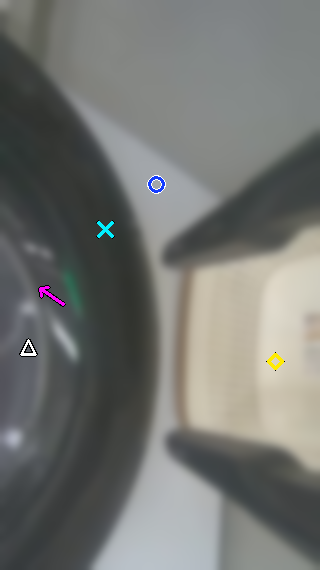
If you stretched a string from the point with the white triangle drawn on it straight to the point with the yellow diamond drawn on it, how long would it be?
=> ~12.3 inches
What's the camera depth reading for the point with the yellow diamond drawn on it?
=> ~20.2 inches
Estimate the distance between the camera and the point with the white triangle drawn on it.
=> ~14.1 inches
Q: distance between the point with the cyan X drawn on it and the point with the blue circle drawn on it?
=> ~4.4 inches
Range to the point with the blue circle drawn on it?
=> ~17.9 inches
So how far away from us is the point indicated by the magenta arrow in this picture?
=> ~13.8 inches
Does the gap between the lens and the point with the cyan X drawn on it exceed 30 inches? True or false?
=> false
